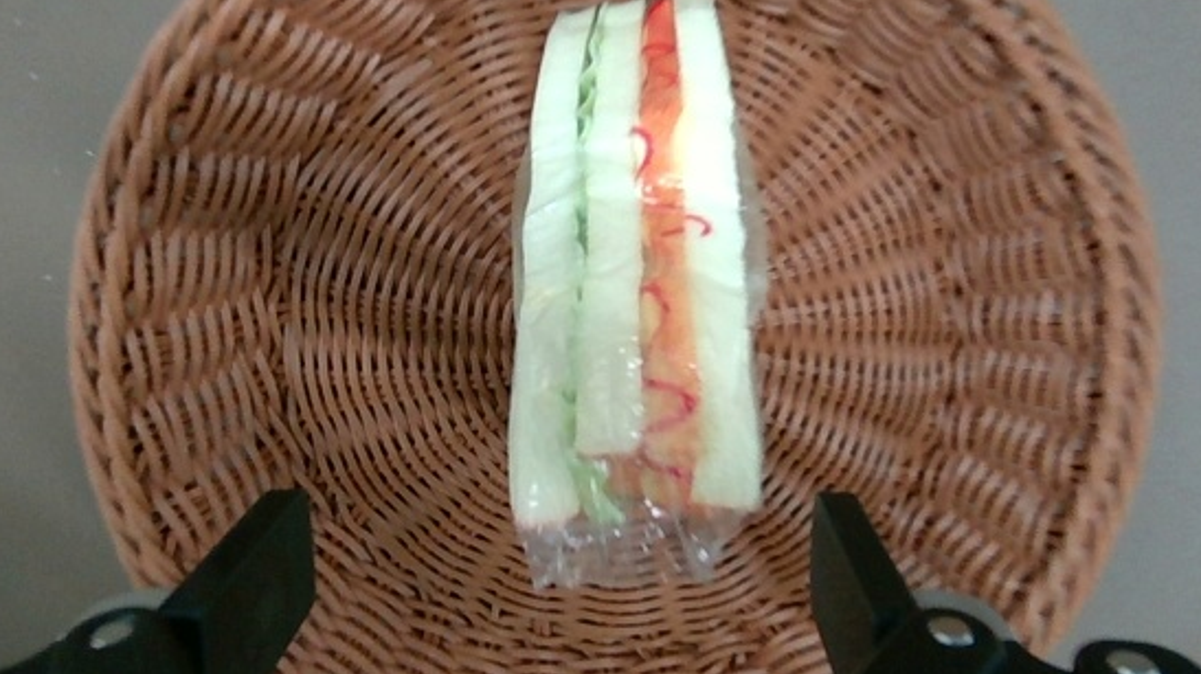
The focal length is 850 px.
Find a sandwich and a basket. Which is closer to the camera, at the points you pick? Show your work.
Sandwich: at (637, 279), depth ~ 17.9 cm
Basket: at (277, 246), depth ~ 26.7 cm
Compare the depths: 17.9 < 26.7
Answer: sandwich
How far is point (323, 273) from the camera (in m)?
0.266
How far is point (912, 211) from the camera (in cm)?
26.8
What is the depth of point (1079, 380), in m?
0.239
